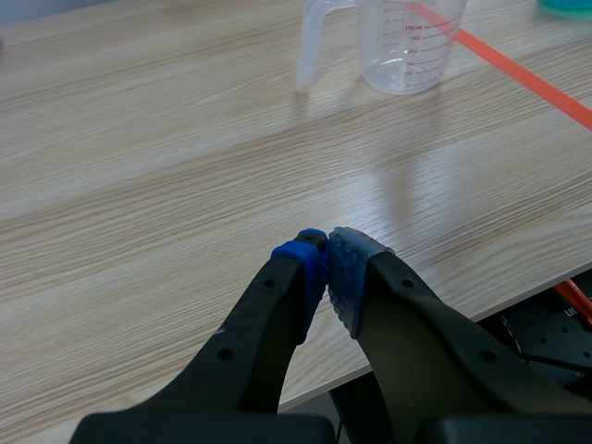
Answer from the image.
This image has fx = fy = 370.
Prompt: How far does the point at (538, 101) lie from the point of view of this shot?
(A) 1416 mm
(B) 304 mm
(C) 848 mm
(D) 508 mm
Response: (B) 304 mm

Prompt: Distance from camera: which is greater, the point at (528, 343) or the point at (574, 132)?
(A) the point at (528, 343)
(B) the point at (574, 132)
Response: (A) the point at (528, 343)

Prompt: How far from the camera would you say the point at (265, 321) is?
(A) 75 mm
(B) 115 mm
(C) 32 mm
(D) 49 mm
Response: (A) 75 mm

